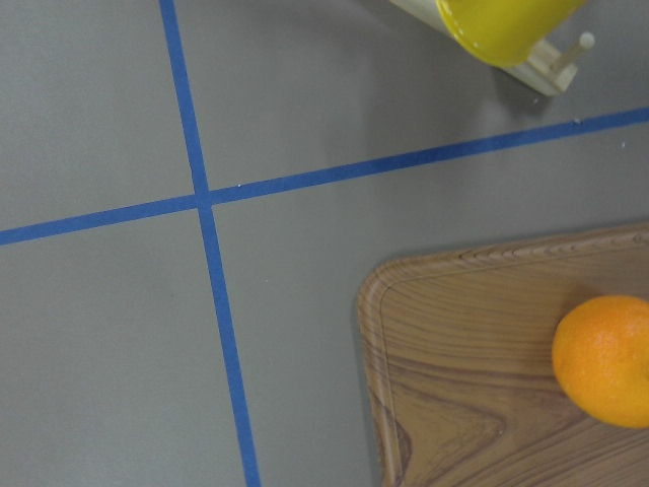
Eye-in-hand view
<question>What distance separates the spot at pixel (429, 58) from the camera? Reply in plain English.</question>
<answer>Close to 0.331 m.</answer>
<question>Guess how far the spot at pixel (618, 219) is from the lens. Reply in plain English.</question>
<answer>Close to 0.328 m.</answer>
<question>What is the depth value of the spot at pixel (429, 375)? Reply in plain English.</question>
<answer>The spot at pixel (429, 375) sits about 0.313 m away.</answer>
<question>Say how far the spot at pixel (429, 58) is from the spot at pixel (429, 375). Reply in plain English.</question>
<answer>Looks like 0.219 m.</answer>
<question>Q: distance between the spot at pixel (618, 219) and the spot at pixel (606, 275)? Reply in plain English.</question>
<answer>I get 0.044 m.</answer>
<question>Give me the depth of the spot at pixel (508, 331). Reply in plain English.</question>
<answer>Around 0.313 m.</answer>
